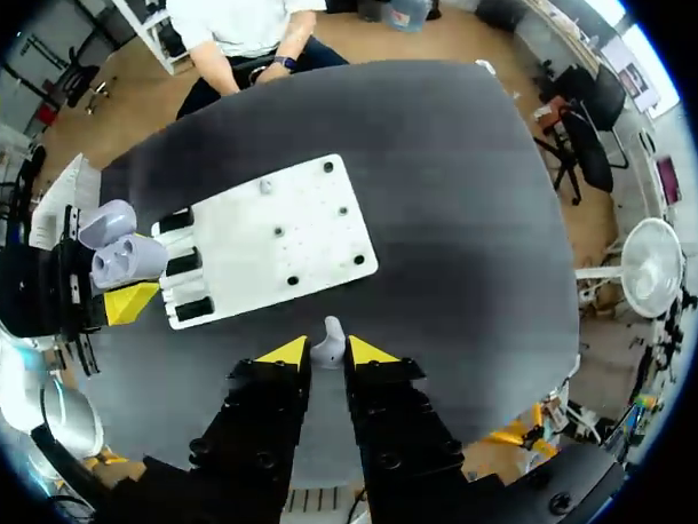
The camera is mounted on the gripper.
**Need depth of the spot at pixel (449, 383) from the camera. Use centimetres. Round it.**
About 29 cm.

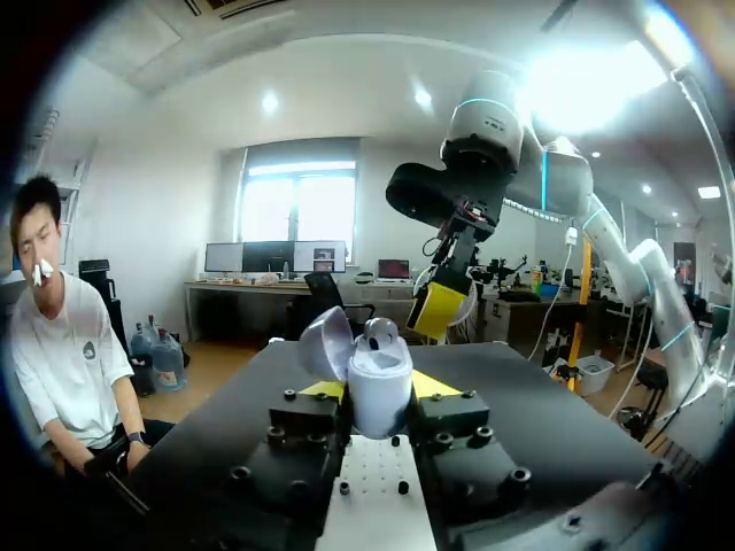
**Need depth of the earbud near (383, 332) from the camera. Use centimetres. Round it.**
About 10 cm.

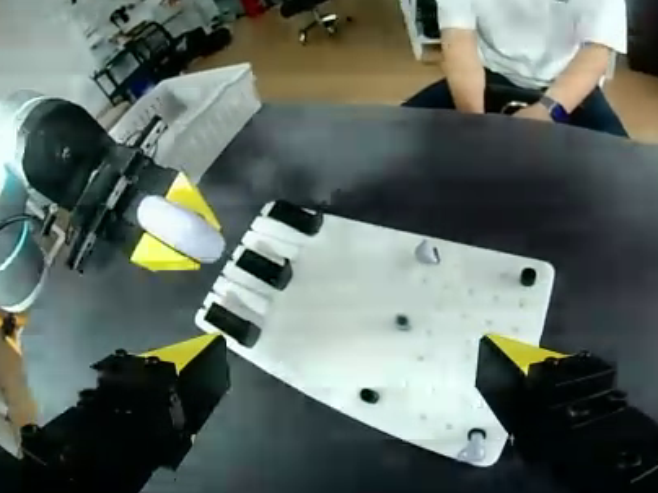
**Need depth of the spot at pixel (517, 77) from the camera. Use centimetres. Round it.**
About 70 cm.

